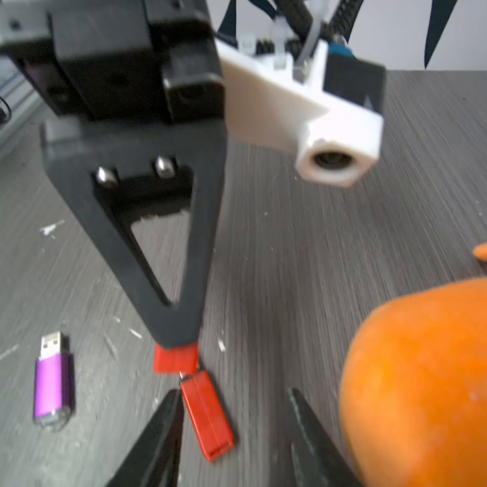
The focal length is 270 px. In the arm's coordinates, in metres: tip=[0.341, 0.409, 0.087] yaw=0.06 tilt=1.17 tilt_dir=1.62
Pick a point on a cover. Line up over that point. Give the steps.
Cover: pixel (175, 358)
Spot straight below the gripper: (237, 435)
Offset right in the image ~ -0.025 m
Offset up in the image ~ 0.015 m
Image right, in the arm's axes = (cos(yaw), sin(yaw)) = (cos(0.06), sin(0.06)) = (0.998, 0.060)
Image up, in the arm's axes = (-sin(yaw), cos(yaw)) = (-0.060, 0.998)
Move = offset right * image right + offset up * image up = -0.025 * (0.998, 0.060) + 0.015 * (-0.060, 0.998) = (-0.026, 0.013) m
Target = tip + move = (0.341, 0.409) + (-0.026, 0.013) = (0.315, 0.422) m
Length of the move = sqrt((-0.026)**2 + 0.013**2) = 0.029 m
Lined up before moving (within 0.02 m)? 0.029 >= 0.02, so no
